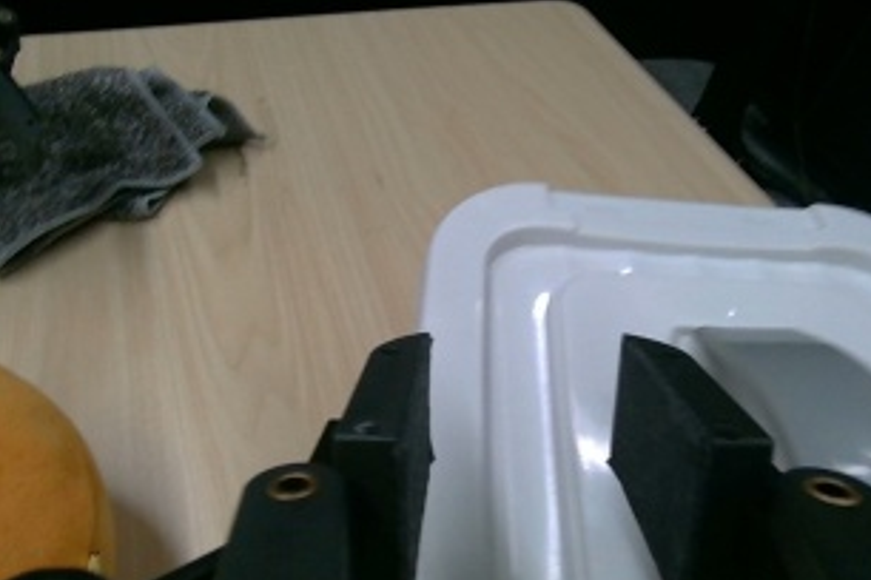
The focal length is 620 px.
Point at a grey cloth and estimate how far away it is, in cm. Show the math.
Pixel: (129, 129)
Opposite edges: (41, 84), (94, 217)
Size in the image = sqrt((94 - 41)**2 + (217 - 84)**2) = 143 px
Physical size ~ 8.1 cm
Distance = focal length * physical size / size in the image = 620 * 8.1 / 143 = 35.1 cm
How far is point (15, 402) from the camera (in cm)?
19.9
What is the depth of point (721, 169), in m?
0.45
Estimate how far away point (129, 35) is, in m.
0.48
